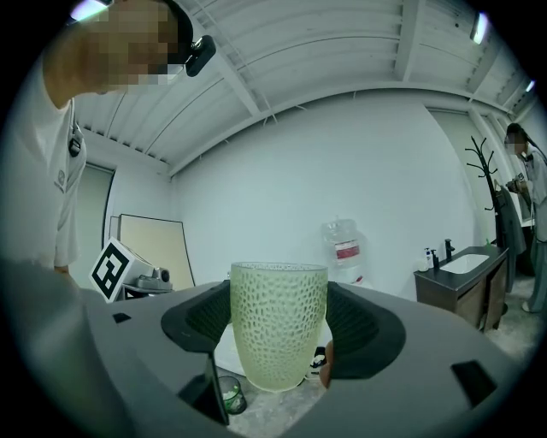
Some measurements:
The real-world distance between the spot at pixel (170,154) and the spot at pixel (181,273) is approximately 6 feet.
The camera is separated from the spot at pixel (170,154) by 5 feet.
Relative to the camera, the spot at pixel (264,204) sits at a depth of 4 feet.
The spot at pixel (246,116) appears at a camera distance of 4 feet.
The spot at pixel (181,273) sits 4 feet from the camera.
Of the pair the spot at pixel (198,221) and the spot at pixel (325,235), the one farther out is the spot at pixel (198,221).
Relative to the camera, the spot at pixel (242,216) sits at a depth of 4 feet.
